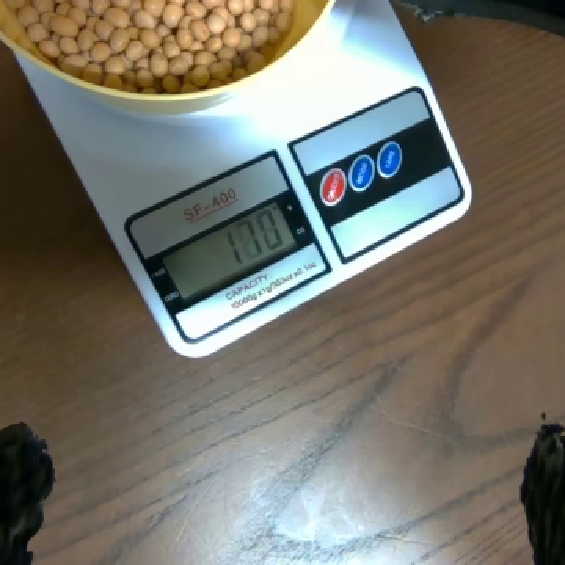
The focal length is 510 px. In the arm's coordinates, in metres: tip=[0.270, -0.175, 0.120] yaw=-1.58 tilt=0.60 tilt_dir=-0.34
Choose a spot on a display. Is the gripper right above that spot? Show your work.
Display: at (222, 256)
Where the gripper would land: (226, 391)
Offset right in the picture ≈ -0.006 m
Offset up in the picture ≈ 0.055 m
Picture right, in the arm's axes = (cos(yaw), sin(yaw)) = (cos(-1.58), sin(-1.58)) = (-0.009, -1.000)
Picture up, in the arm's axes = (-sin(yaw), cos(yaw)) = (1.000, -0.009)
Move = offset right * picture right + offset up * picture up = -0.006 * (-0.009, -1.000) + 0.055 * (1.000, -0.009) = (0.055, 0.006) m
Target = tip + move = (0.270, -0.175) + (0.055, 0.006) = (0.325, -0.169) m
Length of the move = sqrt(0.055^2 + 0.006^2) = 0.055 m
Lined up (within 0.02 m)? 0.055 >= 0.02, so no
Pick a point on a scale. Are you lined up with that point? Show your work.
Scale: at (264, 193)
Where the gripper would land: (226, 391)
Offset right in the picture ≈ 0.010 m
Offset up in the picture ≈ 0.081 m
Picture right, in the arm's axes = (cos(yaw), sin(yaw)) = (cos(-1.58), sin(-1.58)) = (-0.009, -1.000)
Picture up, in the arm's axes = (-sin(yaw), cos(yaw)) = (1.000, -0.009)
Move = offset right * picture right + offset up * picture up = 0.010 * (-0.009, -1.000) + 0.081 * (1.000, -0.009) = (0.081, -0.011) m
Target = tip + move = (0.270, -0.175) + (0.081, -0.011) = (0.351, -0.186) m
Length of the move = sqrt(0.081^2 + (-0.011)^2) = 0.082 m
Lined up (within 0.02 m)? 0.082 >= 0.02, so no
